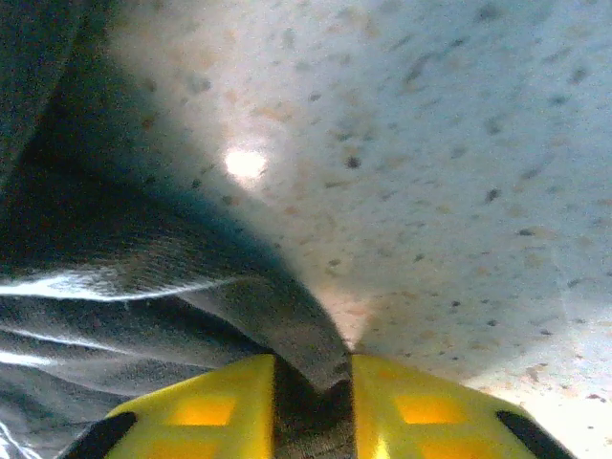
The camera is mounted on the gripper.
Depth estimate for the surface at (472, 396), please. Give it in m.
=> 0.068 m
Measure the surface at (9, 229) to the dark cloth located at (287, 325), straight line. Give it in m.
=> 0.056 m
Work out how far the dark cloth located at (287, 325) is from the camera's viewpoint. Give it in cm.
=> 8.2 cm
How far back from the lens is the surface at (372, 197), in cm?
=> 6.3 cm
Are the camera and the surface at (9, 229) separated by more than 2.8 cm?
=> yes
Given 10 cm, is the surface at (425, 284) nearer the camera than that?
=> yes
